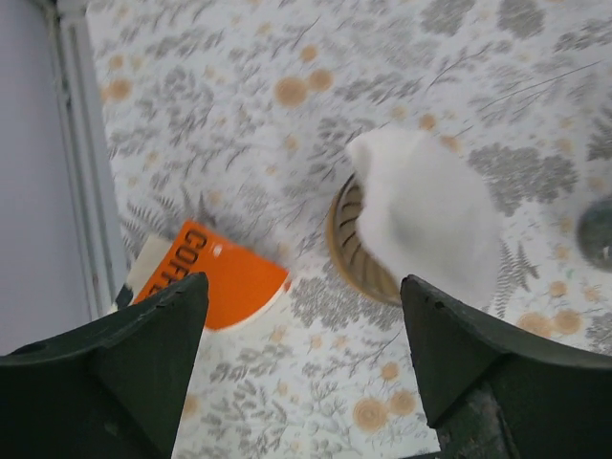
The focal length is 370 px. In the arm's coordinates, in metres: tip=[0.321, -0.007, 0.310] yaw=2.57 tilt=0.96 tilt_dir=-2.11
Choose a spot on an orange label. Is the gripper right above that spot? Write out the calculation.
Orange label: at (245, 281)
Spot straight below the gripper: (317, 271)
Error right in the picture ≈ -0.075 m
Error up in the picture ≈ -0.010 m
Picture right, in the arm's axes = (cos(yaw), sin(yaw)) = (cos(2.57), sin(2.57)) = (-0.841, 0.541)
Picture up, in the arm's axes = (-sin(yaw), cos(yaw)) = (-0.541, -0.841)
Move = error right · picture right + error up · picture up = -0.075 · (-0.841, 0.541) + (-0.010) · (-0.541, -0.841) = (0.068, -0.032) m
Goal = tip + move = (0.321, -0.007) + (0.068, -0.032) = (0.389, -0.039) m
Length of the move = √(0.068² + (-0.032)²) = 0.075 m
Lined up (within 0.02 m)? 0.075 ≥ 0.02, so no
